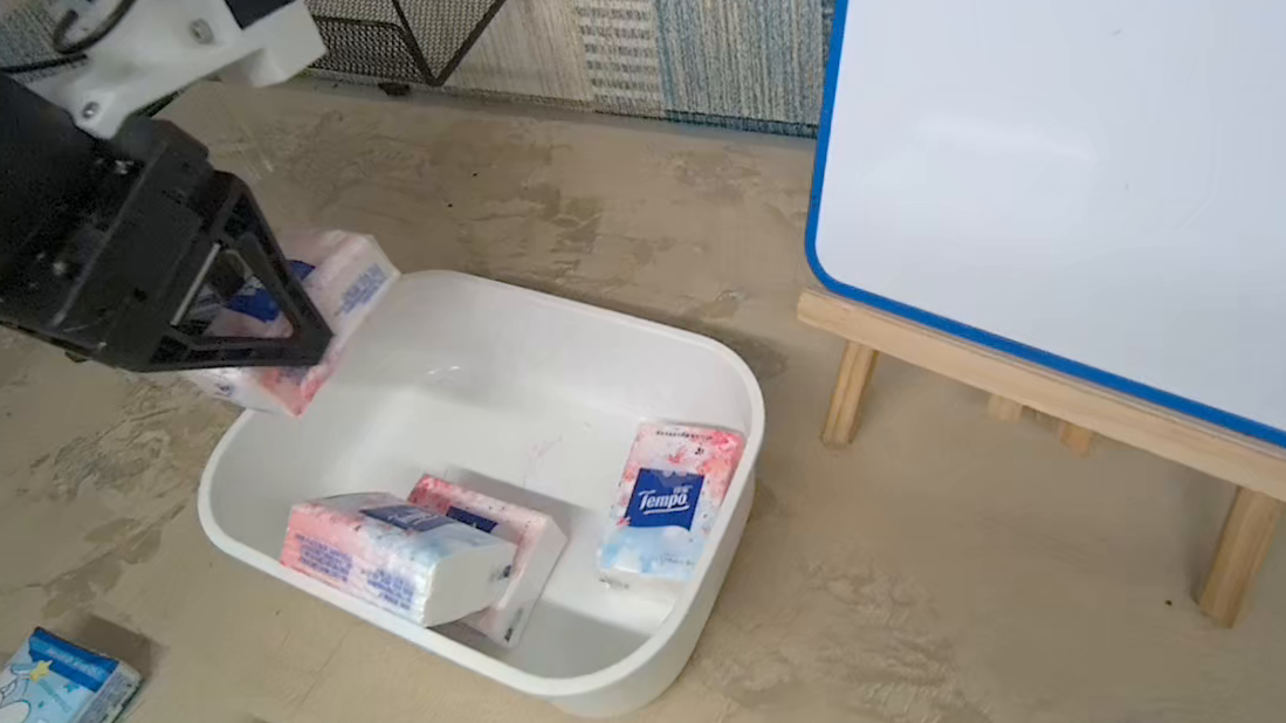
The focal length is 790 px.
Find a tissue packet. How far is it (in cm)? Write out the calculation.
Position in the image: (685, 458)
Endpoints: (638, 591), (694, 425)
Apparent size = √((694 − 638)² + (591 − 425)²) = 175 px
Physical size ≈ 7.8 cm
Distance from the camera = focal length × physical size / apparent size = 790 × 7.8 / 175 = 35.2 cm
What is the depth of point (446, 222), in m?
0.57
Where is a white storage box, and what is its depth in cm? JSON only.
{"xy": [497, 388], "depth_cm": 45.8}
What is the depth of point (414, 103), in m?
0.69
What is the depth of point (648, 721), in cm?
33.7
